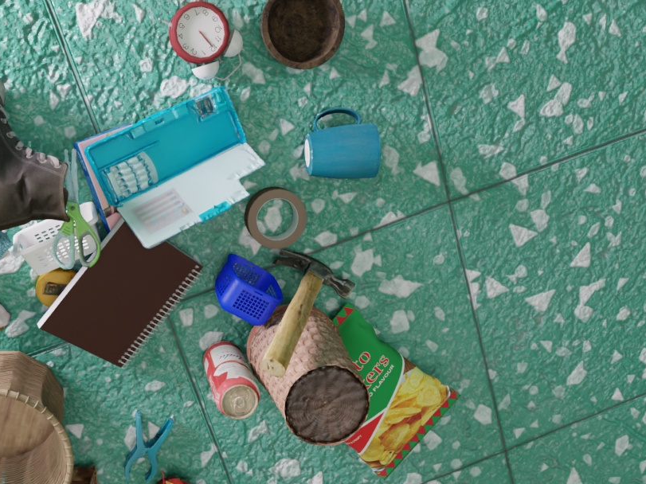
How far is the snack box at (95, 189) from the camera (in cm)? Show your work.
Edge pixels: (76, 142), (109, 231)
Real size parallel to the image plane ~ 14.0 cm
Apparent size = sqrt((109 - 76)**2 + (231 - 142)**2) = 95 px
Focal length ~ 730 px
Distance = focal length * real size / apparent size = 730 * 14.0 / 95 = 107.6 cm
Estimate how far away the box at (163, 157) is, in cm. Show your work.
Edge pixels: (107, 202), (244, 133)
Real size parallel to the image plane ~ 22.0 cm
Apparent size = sqrt((244 - 107)**2 + (202 - 133)**2) = 153 px
Distance = focal length * real size / apparent size = 730 * 22.0 / 153 = 105.0 cm
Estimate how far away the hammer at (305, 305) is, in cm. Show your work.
Edge pixels: (330, 269), (260, 366)
Real size parallel to the image plane ~ 17.1 cm
Apparent size = sqrt((330 - 260)**2 + (366 - 269)**2) = 120 px
Distance = focal length * real size / apparent size = 730 * 17.1 / 120 = 104.0 cm
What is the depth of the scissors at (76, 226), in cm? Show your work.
Edge pixels: (73, 150), (73, 269)
Real size parallel to the image plane ~ 16.7 cm
Apparent size = 269 - 150 = 119 px
Distance = focal length * real size / apparent size = 730 * 16.7 / 119 = 102.4 cm
